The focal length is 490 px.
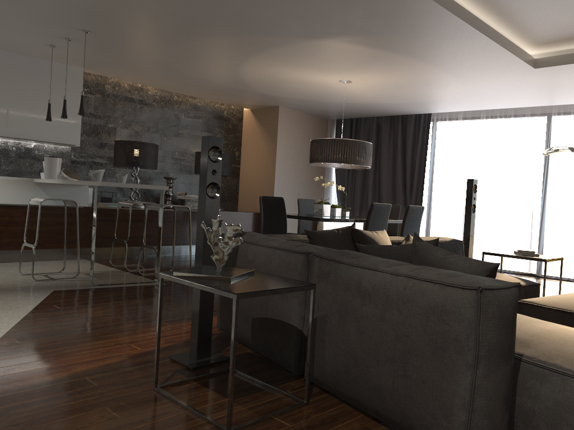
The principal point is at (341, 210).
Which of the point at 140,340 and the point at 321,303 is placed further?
the point at 140,340

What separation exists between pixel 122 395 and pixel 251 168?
6684mm

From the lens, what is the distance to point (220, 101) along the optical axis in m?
8.22

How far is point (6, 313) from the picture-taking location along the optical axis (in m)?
3.53

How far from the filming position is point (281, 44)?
4973mm

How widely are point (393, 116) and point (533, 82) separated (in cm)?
333

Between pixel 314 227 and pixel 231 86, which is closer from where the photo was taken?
pixel 314 227

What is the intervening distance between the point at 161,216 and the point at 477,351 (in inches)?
161

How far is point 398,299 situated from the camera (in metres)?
2.02

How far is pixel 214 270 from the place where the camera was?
237 centimetres

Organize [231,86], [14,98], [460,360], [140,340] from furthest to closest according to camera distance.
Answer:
[231,86] > [14,98] > [140,340] > [460,360]

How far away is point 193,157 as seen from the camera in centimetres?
821

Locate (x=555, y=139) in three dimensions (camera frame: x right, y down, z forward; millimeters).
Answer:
(3224, -1067, 7407)

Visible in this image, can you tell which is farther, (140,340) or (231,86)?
(231,86)

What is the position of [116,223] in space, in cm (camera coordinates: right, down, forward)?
(-270, 16, 592)

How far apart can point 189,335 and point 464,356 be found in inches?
83.1

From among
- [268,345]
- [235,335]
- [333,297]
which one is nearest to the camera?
[235,335]

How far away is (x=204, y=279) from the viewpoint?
7.23 feet

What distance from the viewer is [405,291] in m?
2.00

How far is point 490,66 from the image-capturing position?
5.27 m

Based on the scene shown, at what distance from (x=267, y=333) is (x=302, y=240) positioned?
92 cm

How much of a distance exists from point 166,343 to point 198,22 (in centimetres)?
291

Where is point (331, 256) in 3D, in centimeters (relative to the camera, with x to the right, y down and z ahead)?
(-5, 23, 245)
